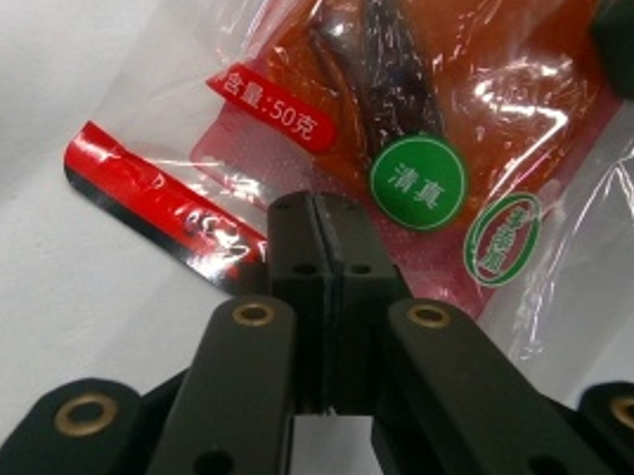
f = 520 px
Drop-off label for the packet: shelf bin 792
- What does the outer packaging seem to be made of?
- Clear, shiny plastic
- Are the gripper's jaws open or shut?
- Shut, pressed together
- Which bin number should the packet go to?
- Bin 792
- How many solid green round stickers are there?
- There is one solid green round sticker.
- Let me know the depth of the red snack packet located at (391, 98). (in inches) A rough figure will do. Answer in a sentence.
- The camera sees the red snack packet located at (391, 98) at a depth of 4 inches.
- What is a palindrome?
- A palindrome is a word or phrase that reads the same forwards and backwards.
